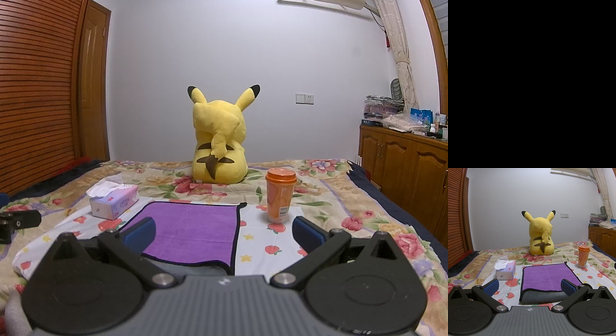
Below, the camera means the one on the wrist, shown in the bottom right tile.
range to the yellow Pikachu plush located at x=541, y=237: 0.86 m
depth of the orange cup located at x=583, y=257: 0.55 m
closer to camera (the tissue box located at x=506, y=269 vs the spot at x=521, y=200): the tissue box located at x=506, y=269
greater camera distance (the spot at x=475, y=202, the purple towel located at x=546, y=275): the spot at x=475, y=202
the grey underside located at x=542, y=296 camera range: 0.33 m
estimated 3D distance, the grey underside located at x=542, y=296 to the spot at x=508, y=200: 1.81 m
